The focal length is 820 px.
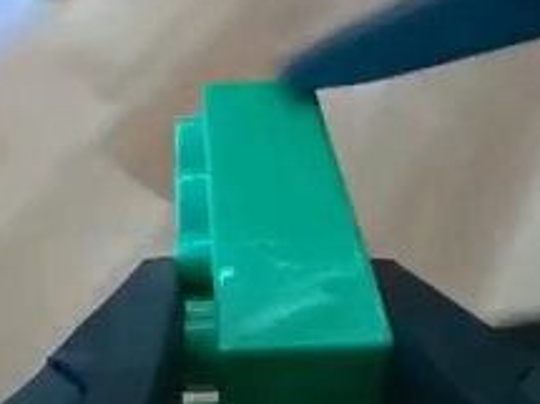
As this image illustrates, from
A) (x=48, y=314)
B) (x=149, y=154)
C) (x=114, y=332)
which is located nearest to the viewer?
(x=114, y=332)

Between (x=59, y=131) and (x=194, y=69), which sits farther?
(x=194, y=69)

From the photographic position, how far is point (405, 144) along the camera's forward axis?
38.4 cm

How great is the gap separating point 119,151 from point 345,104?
0.113 metres

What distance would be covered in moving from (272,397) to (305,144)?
0.043m

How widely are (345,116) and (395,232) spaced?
0.058m

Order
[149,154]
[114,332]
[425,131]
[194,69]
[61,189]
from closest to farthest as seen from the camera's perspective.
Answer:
[114,332] → [61,189] → [149,154] → [194,69] → [425,131]

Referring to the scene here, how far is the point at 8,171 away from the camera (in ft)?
1.001

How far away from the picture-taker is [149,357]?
0.077 m

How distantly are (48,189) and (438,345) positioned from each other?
249 mm

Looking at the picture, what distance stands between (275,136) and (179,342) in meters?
0.045

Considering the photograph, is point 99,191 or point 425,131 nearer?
point 99,191

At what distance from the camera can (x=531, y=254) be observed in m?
0.385

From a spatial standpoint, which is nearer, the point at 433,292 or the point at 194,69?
the point at 433,292

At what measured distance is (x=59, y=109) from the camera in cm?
32.4

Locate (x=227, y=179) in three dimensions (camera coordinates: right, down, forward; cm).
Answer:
(-0.6, -0.3, 11.3)

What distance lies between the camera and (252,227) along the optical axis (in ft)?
0.341

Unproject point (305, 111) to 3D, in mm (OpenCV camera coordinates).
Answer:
(5, -14, 130)

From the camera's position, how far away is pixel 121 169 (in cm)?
32.3

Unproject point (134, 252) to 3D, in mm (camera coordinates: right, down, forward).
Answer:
(-53, 19, 311)

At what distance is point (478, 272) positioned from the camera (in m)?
0.369

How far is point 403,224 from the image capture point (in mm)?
365

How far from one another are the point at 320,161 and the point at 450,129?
29.3cm
